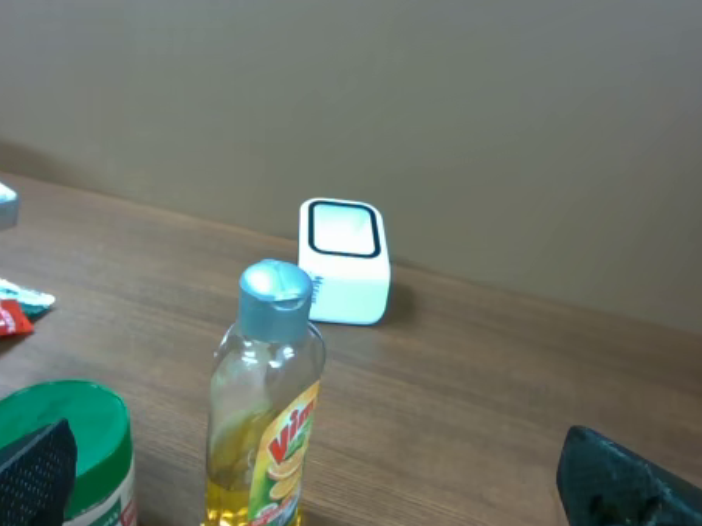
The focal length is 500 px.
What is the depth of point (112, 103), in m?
0.668
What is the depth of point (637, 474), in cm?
7.3
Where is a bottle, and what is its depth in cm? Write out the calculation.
Pixel: (271, 349)
Edge pixels: (212, 398), (311, 413)
Size in the image = sqrt((311 - 212)^2 + (413 - 398)^2) = 100 px
Actual size ≈ 4.5 cm
Distance = focal length * actual size / size in the image = 500 * 4.5 / 100 = 22.5 cm
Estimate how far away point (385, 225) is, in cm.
62.3
